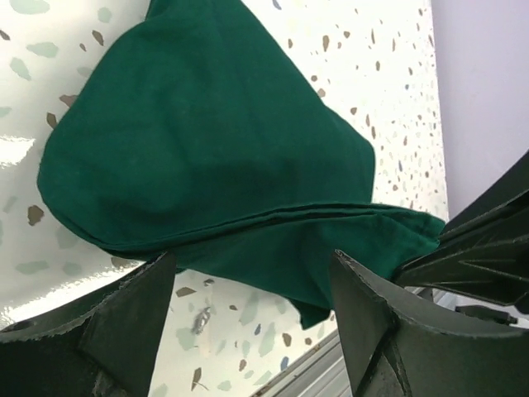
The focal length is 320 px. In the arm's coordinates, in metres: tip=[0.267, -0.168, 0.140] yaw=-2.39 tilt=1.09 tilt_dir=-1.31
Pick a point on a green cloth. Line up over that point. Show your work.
Green cloth: pixel (197, 148)
Going straight down, the gripper lands at: (141, 239)
Offset right in the image ≈ 0.012 m
Offset up in the image ≈ 0.063 m
Image right, in the arm's axes = (cos(yaw), sin(yaw)) = (cos(-2.39), sin(-2.39)) = (-0.731, -0.683)
Image up, in the arm's axes = (-sin(yaw), cos(yaw)) = (0.683, -0.731)
Move = offset right * image right + offset up * image up = 0.012 * (-0.731, -0.683) + 0.063 * (0.683, -0.731) = (0.034, -0.054) m
Target = tip + move = (0.267, -0.168) + (0.034, -0.054) = (0.301, -0.222) m
Distance to move = sqrt(0.034^2 + (-0.054)^2) = 0.064 m
Lined up already (within 0.02 m)? 0.064 >= 0.02, so no
